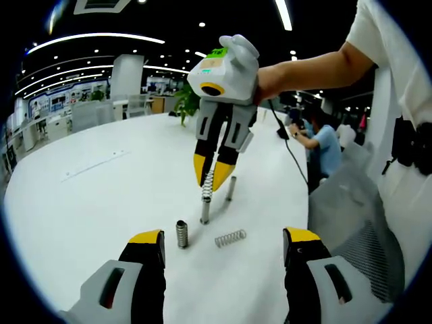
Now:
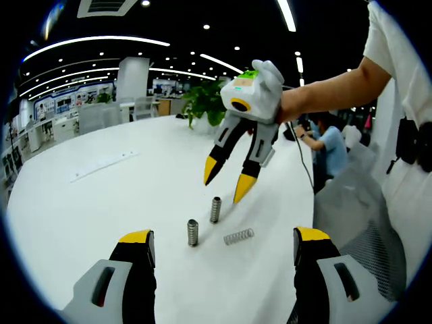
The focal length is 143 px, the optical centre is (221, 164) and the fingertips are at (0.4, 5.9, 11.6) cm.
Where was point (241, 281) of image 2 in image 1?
[234, 284]
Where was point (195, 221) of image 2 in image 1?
[184, 222]
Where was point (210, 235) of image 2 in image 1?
[201, 237]
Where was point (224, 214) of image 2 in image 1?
[214, 215]
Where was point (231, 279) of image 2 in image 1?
[223, 281]
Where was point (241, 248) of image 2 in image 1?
[233, 251]
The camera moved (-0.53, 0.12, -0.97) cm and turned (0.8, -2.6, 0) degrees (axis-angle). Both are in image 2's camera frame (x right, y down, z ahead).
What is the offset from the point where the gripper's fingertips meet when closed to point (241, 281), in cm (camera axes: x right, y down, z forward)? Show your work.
Same point in image 1: (234, 284)
Lens distortion: too large to triangulate
Depth ≈ 15.5 cm
Right of the camera ≈ 3.0 cm
Down from the camera ≈ 16.9 cm
Offset = (right, down, depth) - fingertips = (3.0, 16.9, 15.5) - (0.4, 5.9, 11.6) = (2.6, 11.0, 3.9) cm
If I closed now, would that point be between the fingertips? no
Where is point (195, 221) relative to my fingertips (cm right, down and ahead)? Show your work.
Same point in image 1: (184, 222)
Lens distortion: small
Without the rotation = (184, 222) rotated by (-0.8, 2.6, 0) degrees = (191, 224)
Disparity in x = 191 - 195 = -4 px, too small to triangulate
Depth ≈ 18.3 cm
Right of the camera ≈ -3.5 cm
Down from the camera ≈ 7.8 cm
Offset = (right, down, depth) - fingertips = (-3.5, 7.8, 18.3) - (0.4, 5.9, 11.6) = (-3.9, 1.9, 6.7) cm
If I closed now, would that point be between the fingertips? no
